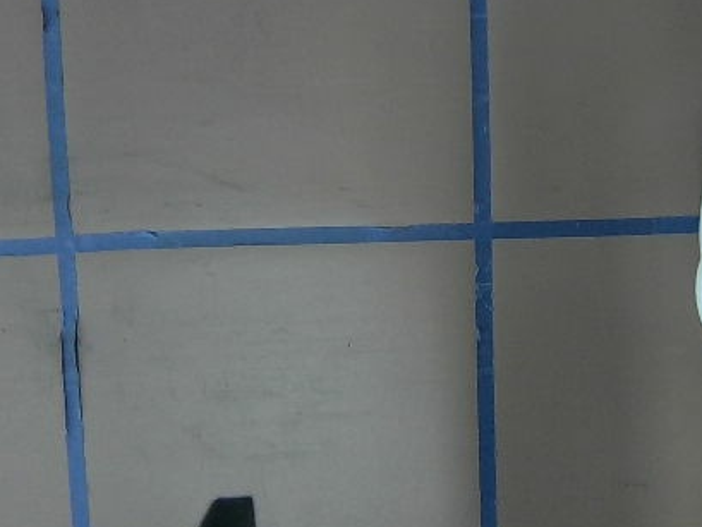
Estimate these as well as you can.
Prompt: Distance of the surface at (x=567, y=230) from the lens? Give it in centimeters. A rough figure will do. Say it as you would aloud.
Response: forty-four centimetres

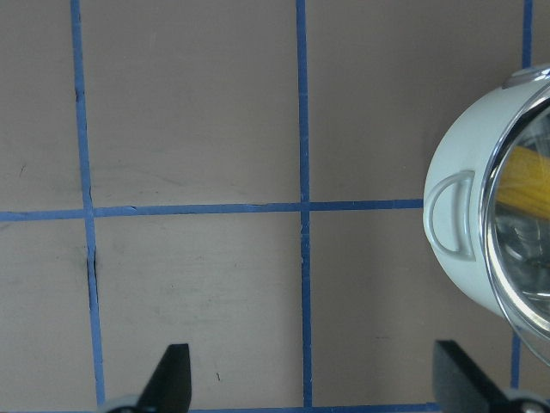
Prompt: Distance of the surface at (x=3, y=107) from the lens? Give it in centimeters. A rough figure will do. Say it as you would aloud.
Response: forty-three centimetres

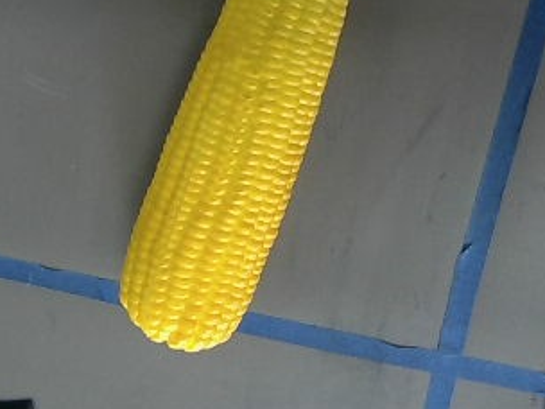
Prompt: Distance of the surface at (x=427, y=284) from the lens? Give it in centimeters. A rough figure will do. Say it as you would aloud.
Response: thirty-four centimetres

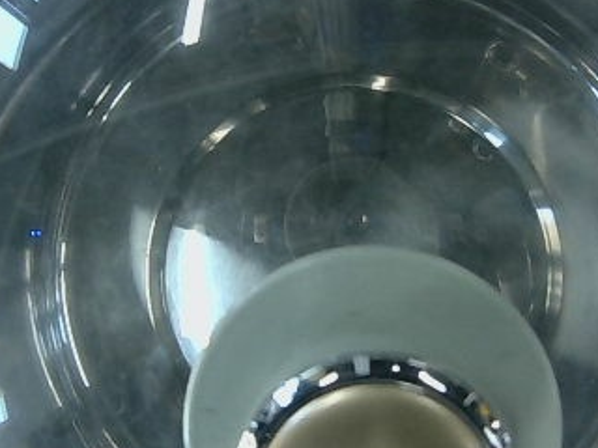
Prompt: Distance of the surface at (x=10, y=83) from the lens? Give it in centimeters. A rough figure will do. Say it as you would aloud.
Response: twenty centimetres

